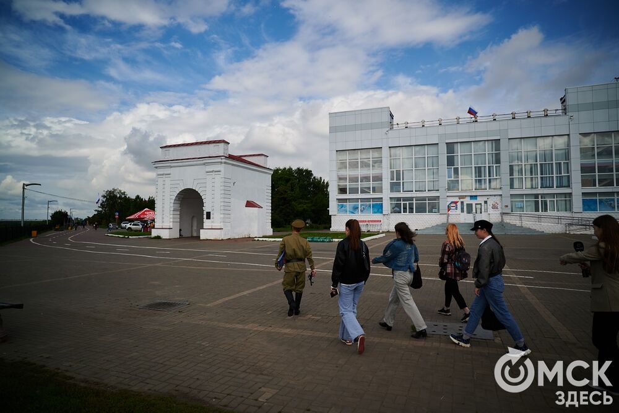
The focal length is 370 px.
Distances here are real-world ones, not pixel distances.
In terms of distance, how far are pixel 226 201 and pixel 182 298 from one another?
24.0m

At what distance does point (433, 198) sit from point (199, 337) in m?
47.5

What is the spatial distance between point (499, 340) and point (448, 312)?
5.31ft

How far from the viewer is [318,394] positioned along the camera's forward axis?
4.07m

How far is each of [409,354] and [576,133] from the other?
5119cm

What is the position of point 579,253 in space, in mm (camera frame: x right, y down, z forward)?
(3145, 552, 4309)

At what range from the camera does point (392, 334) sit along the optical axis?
6191mm

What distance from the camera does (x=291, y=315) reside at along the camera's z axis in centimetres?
737

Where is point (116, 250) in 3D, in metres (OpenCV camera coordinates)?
(-12.09, 2.78, 23.16)

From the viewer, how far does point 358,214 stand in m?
52.3

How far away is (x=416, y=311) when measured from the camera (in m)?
5.93

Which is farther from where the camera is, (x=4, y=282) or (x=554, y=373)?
(x=4, y=282)

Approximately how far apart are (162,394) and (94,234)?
173 feet

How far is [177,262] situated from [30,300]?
25.8 ft

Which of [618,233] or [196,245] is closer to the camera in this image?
[618,233]

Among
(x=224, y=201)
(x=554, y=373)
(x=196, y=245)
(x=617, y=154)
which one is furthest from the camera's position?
(x=617, y=154)

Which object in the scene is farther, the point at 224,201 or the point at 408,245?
the point at 224,201

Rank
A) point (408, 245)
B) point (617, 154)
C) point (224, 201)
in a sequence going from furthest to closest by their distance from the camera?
point (617, 154) → point (224, 201) → point (408, 245)

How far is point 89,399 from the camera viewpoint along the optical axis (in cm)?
385

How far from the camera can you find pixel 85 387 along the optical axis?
4.18 metres

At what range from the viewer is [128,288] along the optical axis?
34.0 ft

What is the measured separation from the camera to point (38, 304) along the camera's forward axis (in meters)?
8.40

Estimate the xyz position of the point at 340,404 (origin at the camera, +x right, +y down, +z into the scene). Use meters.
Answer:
(0.32, 2.06, 3.84)
